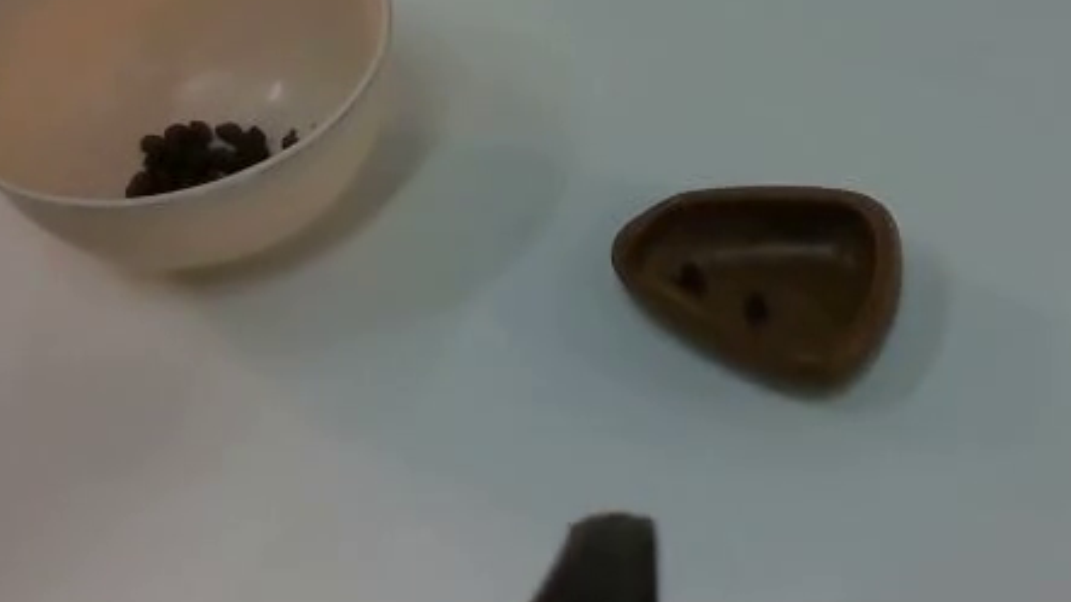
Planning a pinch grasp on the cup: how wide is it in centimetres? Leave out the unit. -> 8.8
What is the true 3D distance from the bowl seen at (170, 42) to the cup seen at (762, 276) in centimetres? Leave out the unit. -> 24.1
